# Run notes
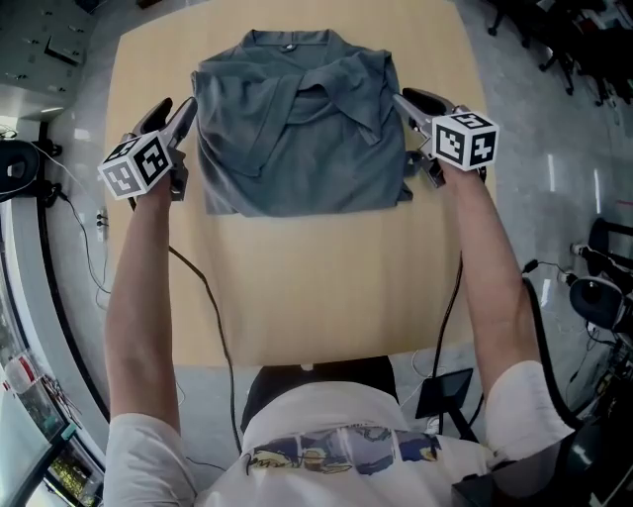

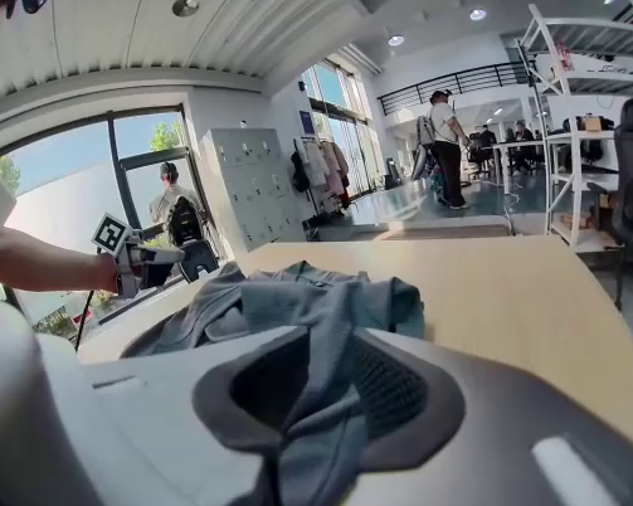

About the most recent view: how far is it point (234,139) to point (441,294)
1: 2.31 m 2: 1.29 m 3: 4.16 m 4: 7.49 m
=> 1
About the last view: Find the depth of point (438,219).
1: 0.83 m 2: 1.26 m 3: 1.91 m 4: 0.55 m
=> 3
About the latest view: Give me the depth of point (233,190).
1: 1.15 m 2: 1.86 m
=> 2
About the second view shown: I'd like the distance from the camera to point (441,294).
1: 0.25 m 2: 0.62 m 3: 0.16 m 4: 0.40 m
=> 1
